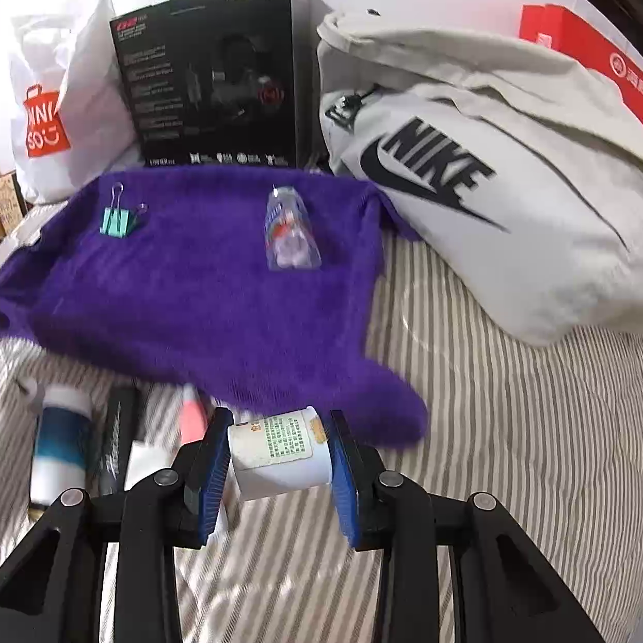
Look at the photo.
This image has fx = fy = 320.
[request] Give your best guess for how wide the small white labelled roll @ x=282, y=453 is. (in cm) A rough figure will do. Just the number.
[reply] 3
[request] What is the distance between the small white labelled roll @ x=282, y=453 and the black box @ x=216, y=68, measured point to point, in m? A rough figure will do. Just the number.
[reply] 0.35
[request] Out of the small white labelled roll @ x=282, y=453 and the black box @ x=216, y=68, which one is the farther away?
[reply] black box
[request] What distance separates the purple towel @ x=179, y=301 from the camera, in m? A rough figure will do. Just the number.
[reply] 0.23
